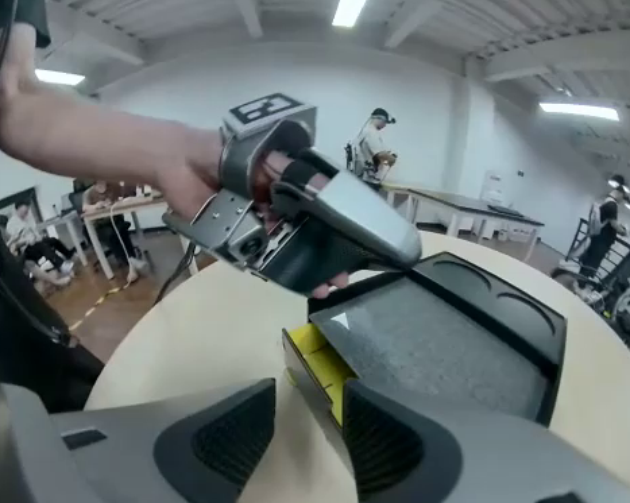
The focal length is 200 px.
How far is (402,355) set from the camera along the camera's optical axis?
0.139 metres

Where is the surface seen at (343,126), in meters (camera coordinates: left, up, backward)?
(-0.380, 1.701, -2.554)

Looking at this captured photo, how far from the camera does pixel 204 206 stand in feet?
0.419

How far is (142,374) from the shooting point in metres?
0.164

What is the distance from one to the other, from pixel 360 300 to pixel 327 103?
2985mm

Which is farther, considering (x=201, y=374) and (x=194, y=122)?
(x=194, y=122)

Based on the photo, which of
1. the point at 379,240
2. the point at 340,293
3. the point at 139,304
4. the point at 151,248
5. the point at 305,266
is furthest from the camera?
the point at 151,248

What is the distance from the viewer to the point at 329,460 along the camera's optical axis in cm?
11.2

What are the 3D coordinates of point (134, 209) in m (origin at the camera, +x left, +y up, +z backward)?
(1.476, 0.381, -1.343)

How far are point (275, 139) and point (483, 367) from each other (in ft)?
0.744

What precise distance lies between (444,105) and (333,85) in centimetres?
169.1

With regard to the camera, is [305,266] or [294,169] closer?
[294,169]

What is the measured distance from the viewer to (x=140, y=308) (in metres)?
1.307

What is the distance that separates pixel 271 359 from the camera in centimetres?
20.2

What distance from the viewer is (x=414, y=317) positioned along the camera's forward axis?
17.6 cm

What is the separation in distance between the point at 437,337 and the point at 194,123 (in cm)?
336.5

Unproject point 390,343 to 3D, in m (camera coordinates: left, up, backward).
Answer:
(-0.062, -0.074, -0.151)

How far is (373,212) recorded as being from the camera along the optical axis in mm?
108

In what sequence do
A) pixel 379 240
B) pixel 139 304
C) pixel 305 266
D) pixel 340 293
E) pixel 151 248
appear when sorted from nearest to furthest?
1. pixel 379 240
2. pixel 305 266
3. pixel 340 293
4. pixel 139 304
5. pixel 151 248

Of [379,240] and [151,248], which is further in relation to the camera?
[151,248]

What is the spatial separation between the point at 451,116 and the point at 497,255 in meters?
3.326

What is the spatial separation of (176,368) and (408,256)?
0.834ft

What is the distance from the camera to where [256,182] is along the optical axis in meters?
0.122
